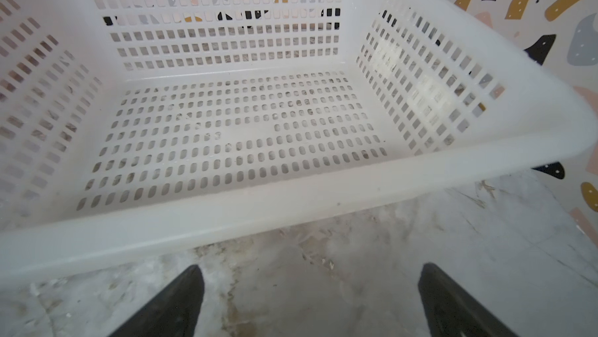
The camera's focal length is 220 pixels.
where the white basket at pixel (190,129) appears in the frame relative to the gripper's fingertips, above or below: above
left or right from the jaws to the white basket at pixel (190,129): left
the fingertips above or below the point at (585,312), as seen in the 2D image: above
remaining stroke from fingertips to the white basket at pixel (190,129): 13.5cm
